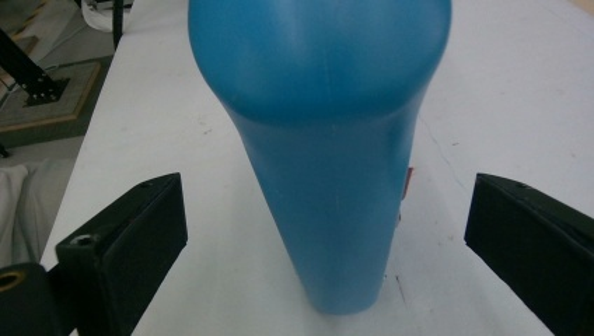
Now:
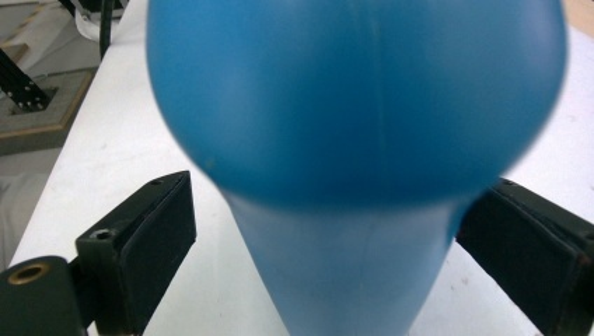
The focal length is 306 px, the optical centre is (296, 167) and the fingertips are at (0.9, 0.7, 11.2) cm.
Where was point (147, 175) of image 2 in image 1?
[166, 153]
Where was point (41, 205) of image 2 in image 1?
[72, 182]
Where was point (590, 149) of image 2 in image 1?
[584, 120]
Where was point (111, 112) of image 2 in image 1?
[128, 98]
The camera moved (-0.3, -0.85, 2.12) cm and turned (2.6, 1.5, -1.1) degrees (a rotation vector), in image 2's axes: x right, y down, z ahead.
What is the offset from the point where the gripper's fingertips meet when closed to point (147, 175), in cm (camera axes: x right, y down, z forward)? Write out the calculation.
Same point in image 1: (166, 153)
Lens distortion: small
Without the rotation = (166, 153) rotated by (-2.6, -1.5, 1.1) degrees = (157, 164)
Shift in y = 164 - 175 = -11 px
Pixels from centre = 164 - 167 = -3 px
Depth = (focal length * move down - pixels from centre * move ahead) / shift = (306 * (-0.85) - (-3) * 2.12) / (-11) = (-260.1 - (-6.36)) / (-11) = -253.74 / (-11) = 23.1 cm
Right of the camera = (x - centre x) * depth / focal length = (147 - 296) * 23.1 / 306 = -11.2 cm
Down from the camera = (y - centre y) * depth / focal length = (175 - 167) * 23.1 / 306 = 0.6 cm
Offset = (right, down, depth) - fingertips = (-11.2, 0.6, 23.1) - (0.9, 0.7, 11.2) = (-12.1, -0.1, 11.9) cm
Would closing now pinch that exact spot? no
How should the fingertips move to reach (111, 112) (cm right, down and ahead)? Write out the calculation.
Same point in image 1: (128, 98)
Lens distortion: small
Without the rotation = (128, 98) rotated by (-2.6, -1.5, 1.1) degrees = (120, 108)
Shift in x = 120 - 111 = 9 px, too small to triangulate
Depth by eye: about 29.3 cm
Right of the camera: about -17.9 cm
Down from the camera: about -5.3 cm
Offset = (right, down, depth) - fingertips = (-17.9, -5.3, 29.3) - (0.9, 0.7, 11.2) = (-18.8, -6.0, 18.1) cm
Would closing now pinch that exact spot? no
